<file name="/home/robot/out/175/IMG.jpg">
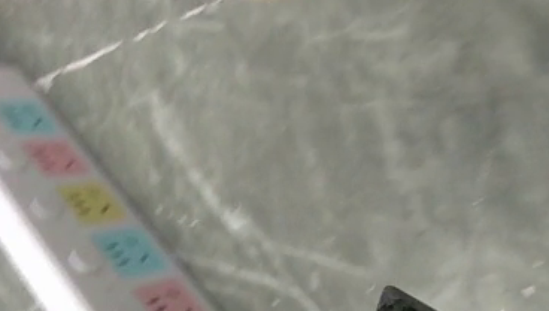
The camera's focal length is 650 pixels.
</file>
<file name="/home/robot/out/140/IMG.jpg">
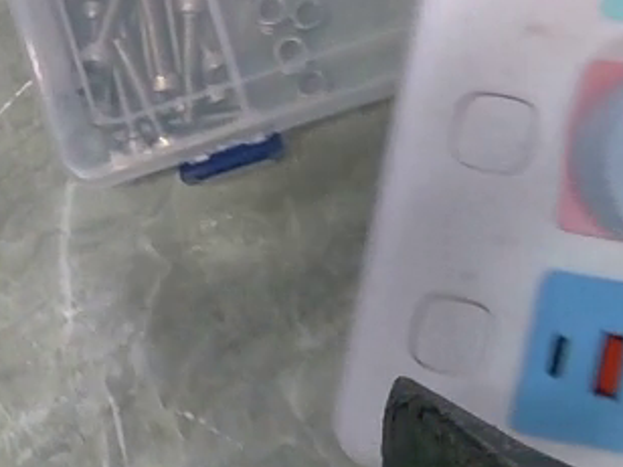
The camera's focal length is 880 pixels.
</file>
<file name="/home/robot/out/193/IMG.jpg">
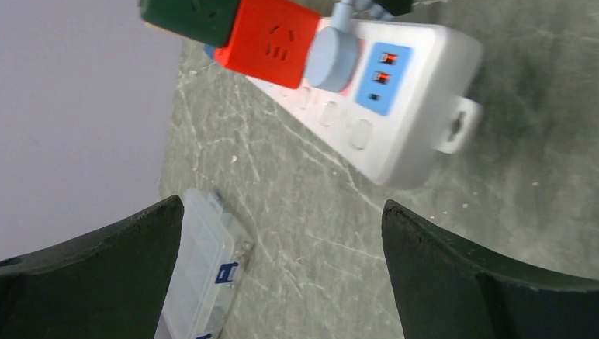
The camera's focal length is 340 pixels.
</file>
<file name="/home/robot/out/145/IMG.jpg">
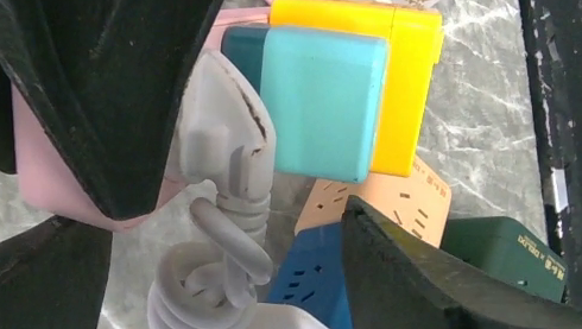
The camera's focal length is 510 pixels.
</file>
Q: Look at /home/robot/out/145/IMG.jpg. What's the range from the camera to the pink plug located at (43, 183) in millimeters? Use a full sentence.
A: The range from the camera to the pink plug located at (43, 183) is 105 millimetres.
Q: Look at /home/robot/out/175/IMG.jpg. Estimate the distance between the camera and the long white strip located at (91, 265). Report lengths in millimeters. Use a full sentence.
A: The distance from the camera to the long white strip located at (91, 265) is 327 millimetres.
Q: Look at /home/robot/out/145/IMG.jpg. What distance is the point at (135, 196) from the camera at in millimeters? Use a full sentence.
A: Looking through the camera, the point at (135, 196) is about 100 millimetres away.
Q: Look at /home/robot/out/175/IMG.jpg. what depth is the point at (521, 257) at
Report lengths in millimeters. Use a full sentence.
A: From where the picture was taken, the point at (521, 257) is about 252 millimetres away.
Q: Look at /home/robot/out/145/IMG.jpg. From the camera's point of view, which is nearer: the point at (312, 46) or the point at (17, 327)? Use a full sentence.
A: The nearer to the camera, of the point at (312, 46) and the point at (17, 327), is the point at (17, 327).
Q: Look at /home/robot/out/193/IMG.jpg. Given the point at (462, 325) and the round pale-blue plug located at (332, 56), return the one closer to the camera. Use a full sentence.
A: Comparing the point at (462, 325) and the round pale-blue plug located at (332, 56), the smaller distance from the camera belongs to the point at (462, 325).
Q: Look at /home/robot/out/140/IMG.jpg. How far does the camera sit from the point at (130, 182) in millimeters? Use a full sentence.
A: The distance between the camera and the point at (130, 182) comes out to 259 millimetres.
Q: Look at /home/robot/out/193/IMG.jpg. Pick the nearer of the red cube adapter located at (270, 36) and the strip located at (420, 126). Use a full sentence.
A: Between the red cube adapter located at (270, 36) and the strip located at (420, 126), the lens is nearest to the strip.
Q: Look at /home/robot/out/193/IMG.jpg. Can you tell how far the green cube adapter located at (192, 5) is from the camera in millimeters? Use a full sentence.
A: From where the picture was taken, the green cube adapter located at (192, 5) is about 209 millimetres away.
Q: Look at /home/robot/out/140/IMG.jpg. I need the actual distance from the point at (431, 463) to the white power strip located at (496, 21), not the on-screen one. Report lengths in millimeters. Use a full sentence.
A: The straight-line distance between the point at (431, 463) and the white power strip located at (496, 21) is 97 millimetres.
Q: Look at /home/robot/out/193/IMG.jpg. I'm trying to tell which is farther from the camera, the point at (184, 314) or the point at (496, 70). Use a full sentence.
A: Of the point at (184, 314) and the point at (496, 70), the camera is farther from the point at (184, 314).
